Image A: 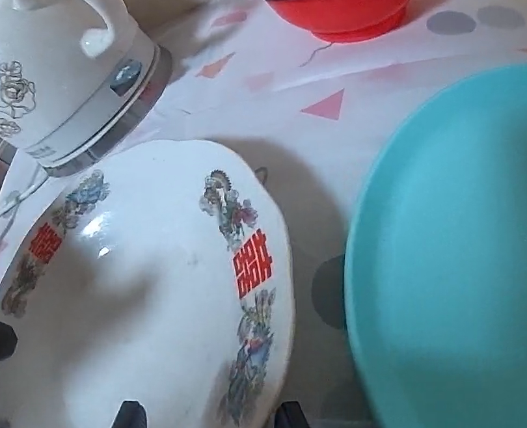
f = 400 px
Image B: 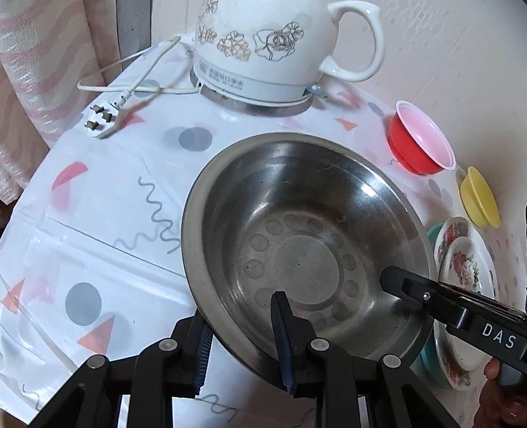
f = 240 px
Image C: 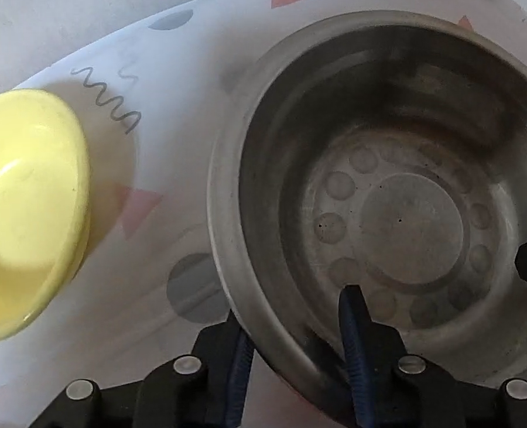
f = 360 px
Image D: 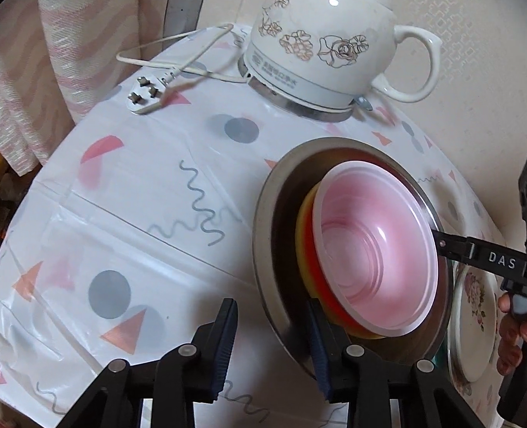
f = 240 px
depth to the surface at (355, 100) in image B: 31.1 cm
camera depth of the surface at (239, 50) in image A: 27.4 cm
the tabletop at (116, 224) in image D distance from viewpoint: 13.6 cm
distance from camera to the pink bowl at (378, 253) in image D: 16.4 cm
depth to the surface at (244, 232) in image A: 16.1 cm
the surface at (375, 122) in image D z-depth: 27.6 cm
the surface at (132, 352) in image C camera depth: 13.9 cm
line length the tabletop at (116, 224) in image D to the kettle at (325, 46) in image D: 20.9 cm
